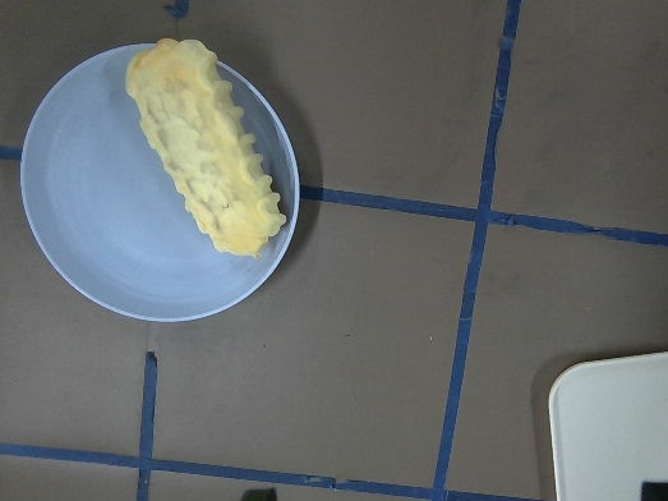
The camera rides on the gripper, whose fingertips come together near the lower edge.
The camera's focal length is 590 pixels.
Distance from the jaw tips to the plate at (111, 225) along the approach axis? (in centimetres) 30.1 centimetres
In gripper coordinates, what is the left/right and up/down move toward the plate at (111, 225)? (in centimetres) 24.1 centimetres left / 6.9 centimetres up
